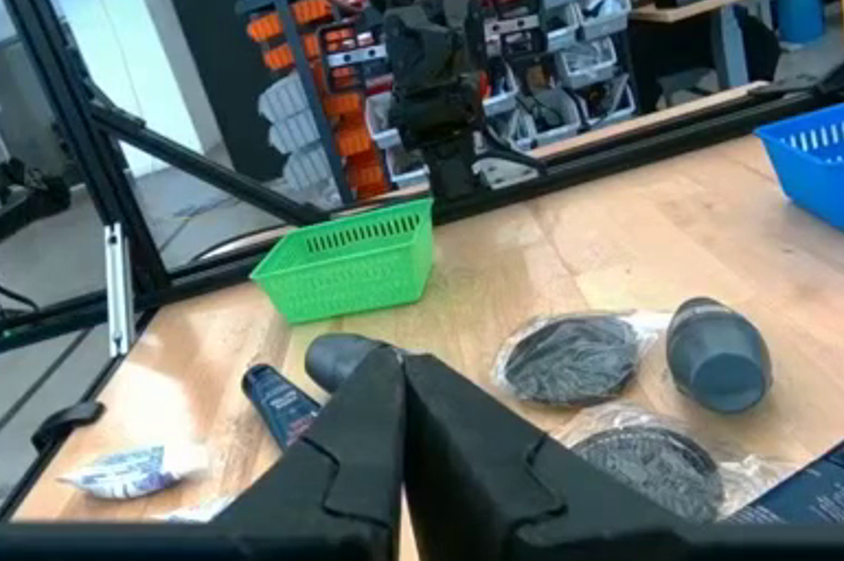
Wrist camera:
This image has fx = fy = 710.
Prompt: If the picture were rotated 90 degrees to the left, would the disc sit above or below the dark bottle @ (717, 351)?
A. below
B. above
Response: A.

Prompt: Putting the dark bottle @ (717, 351) and the disc in a lunchbox without changing their sideways order in the image, on which side does the dark bottle @ (717, 351) end up: left or right?
A. left
B. right
Response: B.

